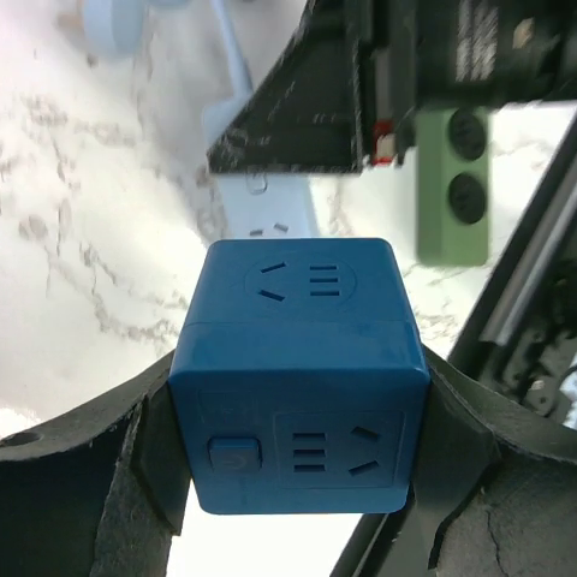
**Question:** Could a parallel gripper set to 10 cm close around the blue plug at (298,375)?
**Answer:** yes

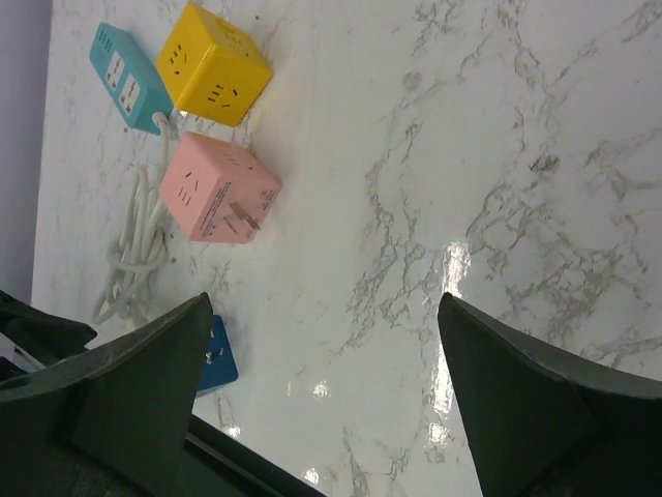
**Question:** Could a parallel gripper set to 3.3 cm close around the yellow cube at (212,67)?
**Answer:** no

